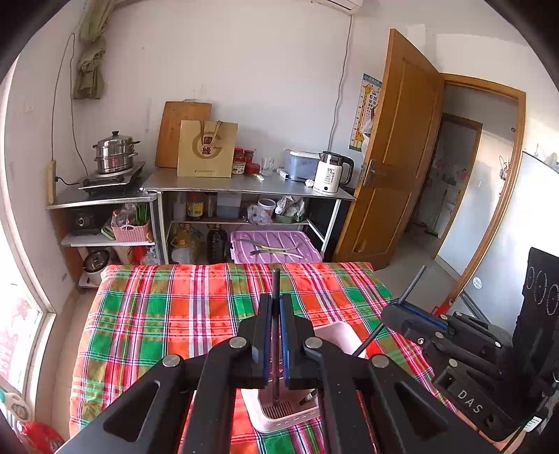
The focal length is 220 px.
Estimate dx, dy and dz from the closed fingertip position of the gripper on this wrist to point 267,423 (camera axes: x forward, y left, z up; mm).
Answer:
(72, 12, -194)

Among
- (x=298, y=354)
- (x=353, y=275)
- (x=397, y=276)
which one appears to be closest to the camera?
(x=298, y=354)

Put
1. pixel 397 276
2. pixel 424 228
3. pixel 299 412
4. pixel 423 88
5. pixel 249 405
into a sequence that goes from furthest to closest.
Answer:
pixel 424 228 > pixel 397 276 > pixel 423 88 > pixel 249 405 > pixel 299 412

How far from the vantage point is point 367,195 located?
1.305 m

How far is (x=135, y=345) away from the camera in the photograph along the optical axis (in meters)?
0.302

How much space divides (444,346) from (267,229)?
1.468 metres

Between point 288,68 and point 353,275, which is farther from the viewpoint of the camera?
point 288,68

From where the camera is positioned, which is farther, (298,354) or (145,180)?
(145,180)

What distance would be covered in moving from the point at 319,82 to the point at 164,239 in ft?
4.801

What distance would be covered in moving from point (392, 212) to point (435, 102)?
1041 millimetres

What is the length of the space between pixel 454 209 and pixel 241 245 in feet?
8.688

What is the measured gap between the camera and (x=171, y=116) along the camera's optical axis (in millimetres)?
1047

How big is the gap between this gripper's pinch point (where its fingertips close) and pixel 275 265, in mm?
468

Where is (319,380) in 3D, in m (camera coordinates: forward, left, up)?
(0.066, -0.016, -0.049)

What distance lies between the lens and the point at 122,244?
95.7 centimetres

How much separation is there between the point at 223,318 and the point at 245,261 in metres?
0.788

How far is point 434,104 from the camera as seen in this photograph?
1.079 m

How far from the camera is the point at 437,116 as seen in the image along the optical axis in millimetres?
1165

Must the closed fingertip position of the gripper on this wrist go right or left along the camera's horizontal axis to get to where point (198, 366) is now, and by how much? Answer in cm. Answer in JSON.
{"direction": "left", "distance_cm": 3.0}

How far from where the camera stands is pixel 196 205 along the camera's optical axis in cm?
131.3

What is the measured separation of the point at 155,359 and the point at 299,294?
353 mm

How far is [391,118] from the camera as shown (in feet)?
3.373

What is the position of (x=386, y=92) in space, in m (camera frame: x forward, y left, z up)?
(0.912, -0.653, 0.906)

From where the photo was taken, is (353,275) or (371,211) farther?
(371,211)

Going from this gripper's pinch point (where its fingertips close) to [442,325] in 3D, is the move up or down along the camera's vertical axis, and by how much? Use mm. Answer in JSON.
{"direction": "down", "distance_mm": 26}

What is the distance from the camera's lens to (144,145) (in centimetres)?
110.7

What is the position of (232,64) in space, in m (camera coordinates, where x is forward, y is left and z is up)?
(0.990, 0.287, 1.156)
